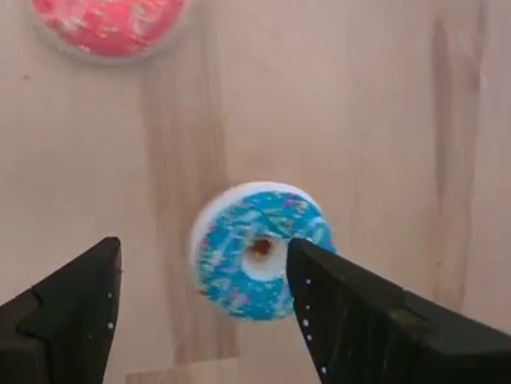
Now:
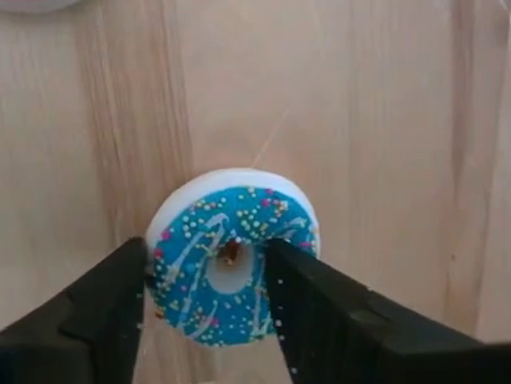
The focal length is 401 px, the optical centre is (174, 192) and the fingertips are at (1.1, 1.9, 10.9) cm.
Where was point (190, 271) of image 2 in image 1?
[230, 257]
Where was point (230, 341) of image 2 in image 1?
[255, 316]
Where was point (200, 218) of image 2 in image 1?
[238, 214]
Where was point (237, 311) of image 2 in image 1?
[265, 294]
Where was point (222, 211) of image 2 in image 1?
[255, 209]
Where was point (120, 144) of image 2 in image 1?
[171, 161]
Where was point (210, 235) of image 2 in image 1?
[247, 228]
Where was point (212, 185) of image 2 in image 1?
[245, 192]
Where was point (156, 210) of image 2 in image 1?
[196, 211]
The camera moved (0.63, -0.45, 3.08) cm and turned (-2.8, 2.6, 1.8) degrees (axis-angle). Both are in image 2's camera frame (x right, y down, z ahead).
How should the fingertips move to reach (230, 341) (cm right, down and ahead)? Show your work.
Same point in image 1: (255, 316)
Lens distortion: small
Without the rotation = (255, 316) rotated by (2.8, -2.6, -1.8) degrees = (239, 292)
Parallax in y = 292 - 341 = -49 px
Pixels from centre = 292 - 192 = 100 px
Depth = (focal length * move down - pixels from centre * move ahead) / parallax = (401 * (-0.45) - 100 * 3.08) / (-49) = (-180.45 - 308) / (-49) = -488.45 / (-49) = 10.0 cm
Right of the camera = (x - centre x) * depth / focal length = (230 - 174) * 10.0 / 401 = 1.4 cm
Down from the camera = (y - centre y) * depth / focal length = (341 - 192) * 10.0 / 401 = 3.7 cm
From the fingertips = (right, down, depth) - fingertips = (1.4, 3.7, 10.0) - (1.1, 1.9, 10.9) = (0.3, 1.8, -0.9) cm
Between the fingers? maybe
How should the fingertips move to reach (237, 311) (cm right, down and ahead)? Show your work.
Same point in image 1: (265, 294)
Lens distortion: small
Without the rotation = (265, 294) rotated by (2.8, -2.6, -1.8) degrees = (248, 270)
Parallax in y = 270 - 311 = -41 px
Pixels from centre = 270 - 192 = 78 px
Depth = (focal length * move down - pixels from centre * move ahead) / parallax = (401 * (-0.45) - 78 * 3.08) / (-41) = (-180.45 - 240.24) / (-41) = -420.69 / (-41) = 10.3 cm
Right of the camera = (x - centre x) * depth / focal length = (237 - 174) * 10.3 / 401 = 1.6 cm
Down from the camera = (y - centre y) * depth / focal length = (311 - 192) * 10.3 / 401 = 3.1 cm
From the fingertips = (right, down, depth) - fingertips = (1.6, 3.1, 10.3) - (1.1, 1.9, 10.9) = (0.5, 1.2, -0.6) cm
Between the fingers? yes
